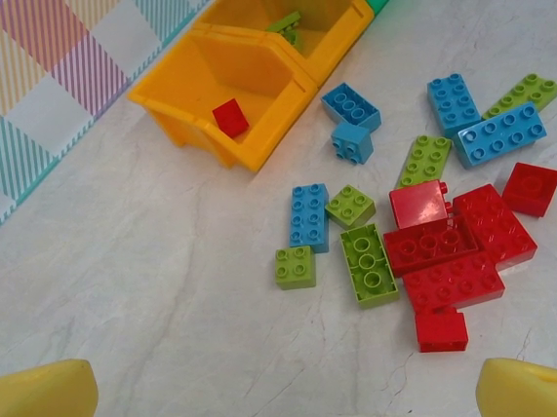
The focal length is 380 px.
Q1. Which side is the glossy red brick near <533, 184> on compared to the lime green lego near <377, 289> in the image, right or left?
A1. right

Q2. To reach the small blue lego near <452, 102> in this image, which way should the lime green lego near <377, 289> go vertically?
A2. up

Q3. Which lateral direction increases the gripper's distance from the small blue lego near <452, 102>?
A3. left

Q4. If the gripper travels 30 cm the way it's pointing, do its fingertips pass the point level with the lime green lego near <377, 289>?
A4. yes

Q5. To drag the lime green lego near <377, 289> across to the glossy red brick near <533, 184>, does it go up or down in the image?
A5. up

